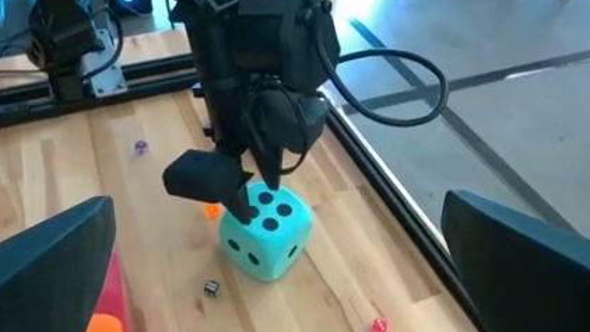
Query: Would the gripper still be short of the teal die near [263, 244] after advancing 0.54 m in the direction it points?
Result: No
